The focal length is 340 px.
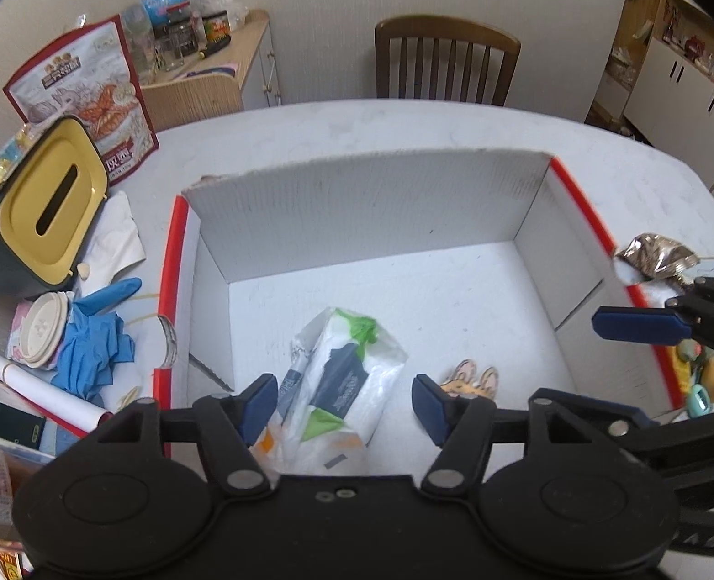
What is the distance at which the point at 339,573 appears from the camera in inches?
1.42

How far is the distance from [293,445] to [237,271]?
0.16 metres

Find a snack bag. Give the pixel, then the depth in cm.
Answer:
(88, 95), 26.4 cm

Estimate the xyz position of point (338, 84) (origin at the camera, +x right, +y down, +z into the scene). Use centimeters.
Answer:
(-5.6, -69.0, 99.3)

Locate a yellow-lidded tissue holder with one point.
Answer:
(43, 204)

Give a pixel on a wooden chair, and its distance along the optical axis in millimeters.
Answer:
(447, 30), 752 millimeters

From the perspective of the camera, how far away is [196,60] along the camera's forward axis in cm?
54.8

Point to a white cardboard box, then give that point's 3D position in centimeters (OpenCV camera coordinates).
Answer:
[367,209], at (0.8, -5.9, 24.9)

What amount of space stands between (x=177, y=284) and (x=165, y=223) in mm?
210

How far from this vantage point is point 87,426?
0.625 ft

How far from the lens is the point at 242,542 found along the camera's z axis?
0.04 meters

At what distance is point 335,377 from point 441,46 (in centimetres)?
105.9

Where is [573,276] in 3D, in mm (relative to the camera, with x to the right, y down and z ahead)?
(168, -12, 226)

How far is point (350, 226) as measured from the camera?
0.849 feet

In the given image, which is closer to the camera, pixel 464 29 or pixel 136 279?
pixel 136 279

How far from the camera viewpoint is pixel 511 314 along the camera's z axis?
270mm

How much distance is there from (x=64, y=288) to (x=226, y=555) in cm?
37.5

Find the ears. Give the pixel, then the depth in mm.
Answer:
(472, 379), 216 mm

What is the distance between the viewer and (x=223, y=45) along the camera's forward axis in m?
0.58

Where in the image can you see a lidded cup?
[38, 329]

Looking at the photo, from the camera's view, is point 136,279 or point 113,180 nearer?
point 136,279

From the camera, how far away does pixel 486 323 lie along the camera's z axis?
26.6 centimetres

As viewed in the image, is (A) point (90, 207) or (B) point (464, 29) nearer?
(A) point (90, 207)
